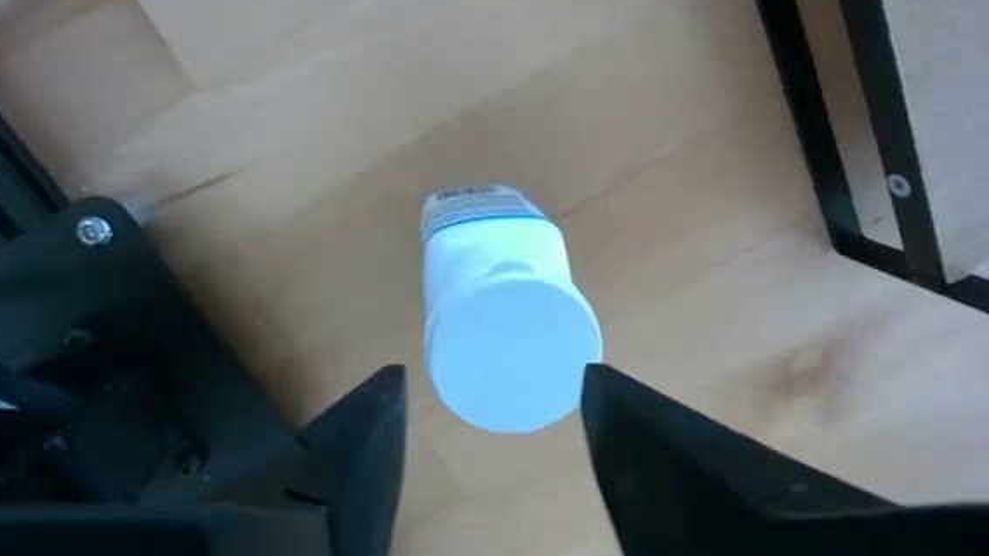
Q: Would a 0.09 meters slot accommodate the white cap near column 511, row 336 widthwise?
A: Yes.
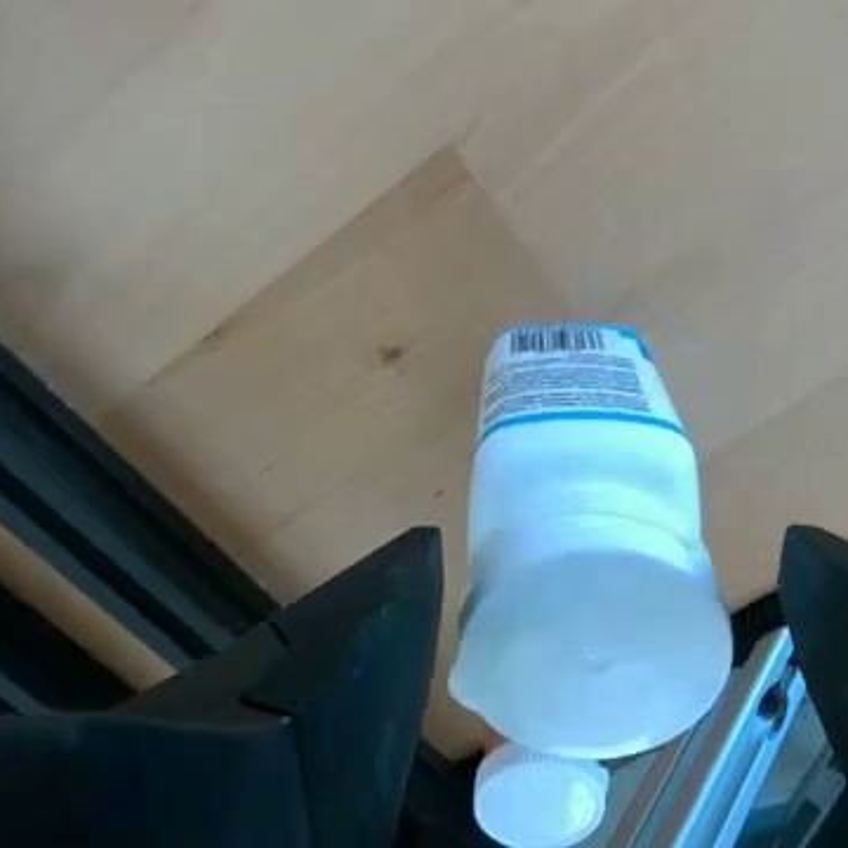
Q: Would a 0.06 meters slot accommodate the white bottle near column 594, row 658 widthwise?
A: Yes.
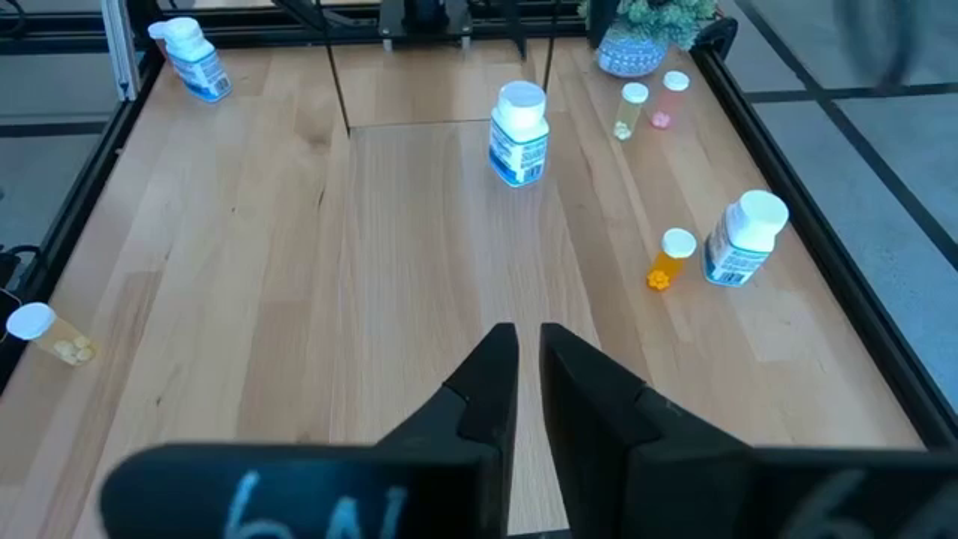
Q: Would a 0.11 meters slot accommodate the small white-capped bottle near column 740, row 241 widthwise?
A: Yes.
